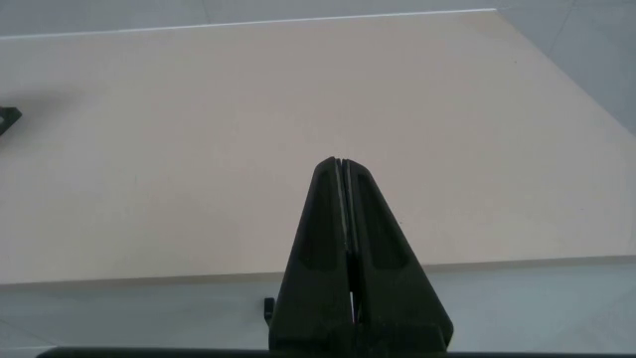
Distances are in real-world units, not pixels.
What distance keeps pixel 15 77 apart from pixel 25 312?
47.7 cm

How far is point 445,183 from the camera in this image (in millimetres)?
392

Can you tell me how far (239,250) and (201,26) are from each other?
0.570 meters

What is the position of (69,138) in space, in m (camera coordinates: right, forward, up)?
(-0.370, 0.481, 0.061)

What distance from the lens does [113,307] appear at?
0.381 metres

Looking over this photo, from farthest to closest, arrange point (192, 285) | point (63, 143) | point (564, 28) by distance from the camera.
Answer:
point (564, 28)
point (63, 143)
point (192, 285)

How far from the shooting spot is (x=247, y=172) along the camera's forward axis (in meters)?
0.420

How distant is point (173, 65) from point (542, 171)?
24.66 inches

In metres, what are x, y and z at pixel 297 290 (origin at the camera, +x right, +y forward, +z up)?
(-0.004, 0.074, -0.026)

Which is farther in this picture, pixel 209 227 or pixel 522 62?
pixel 522 62

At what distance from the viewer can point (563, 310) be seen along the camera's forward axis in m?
0.440

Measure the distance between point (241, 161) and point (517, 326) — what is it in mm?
475

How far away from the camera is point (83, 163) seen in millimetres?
445

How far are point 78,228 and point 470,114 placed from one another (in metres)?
0.535

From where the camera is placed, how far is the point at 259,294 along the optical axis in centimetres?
36.8

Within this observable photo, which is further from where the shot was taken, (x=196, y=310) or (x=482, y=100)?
(x=482, y=100)

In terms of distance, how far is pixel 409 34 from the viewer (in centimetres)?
65.1

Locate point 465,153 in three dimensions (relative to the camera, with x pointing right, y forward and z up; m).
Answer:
(0.194, 0.423, 0.034)

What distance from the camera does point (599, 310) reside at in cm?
44.5

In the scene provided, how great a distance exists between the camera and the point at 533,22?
28.11 inches

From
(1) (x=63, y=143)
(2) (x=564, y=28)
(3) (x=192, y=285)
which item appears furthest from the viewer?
(2) (x=564, y=28)

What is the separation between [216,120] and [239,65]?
16.3 centimetres

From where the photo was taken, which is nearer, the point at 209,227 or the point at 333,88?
the point at 209,227
